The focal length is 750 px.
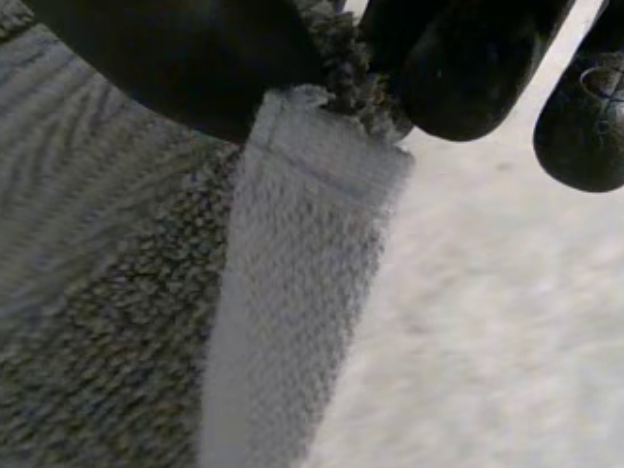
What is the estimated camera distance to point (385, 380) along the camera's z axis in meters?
0.547

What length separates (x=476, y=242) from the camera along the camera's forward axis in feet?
1.939

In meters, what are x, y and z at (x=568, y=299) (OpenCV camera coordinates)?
(0.204, 0.052, 0.583)

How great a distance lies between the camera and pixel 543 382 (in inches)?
22.06

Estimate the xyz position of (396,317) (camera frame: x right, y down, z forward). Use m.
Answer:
(0.064, 0.063, 0.562)

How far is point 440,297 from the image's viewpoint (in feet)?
1.877

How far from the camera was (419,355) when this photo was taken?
55.7 centimetres

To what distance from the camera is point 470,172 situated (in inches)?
23.95

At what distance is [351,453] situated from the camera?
0.528m

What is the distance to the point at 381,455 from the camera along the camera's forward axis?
1.742ft

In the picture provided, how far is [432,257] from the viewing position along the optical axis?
22.85 inches

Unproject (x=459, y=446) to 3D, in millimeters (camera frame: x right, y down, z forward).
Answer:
(107, 154, 541)
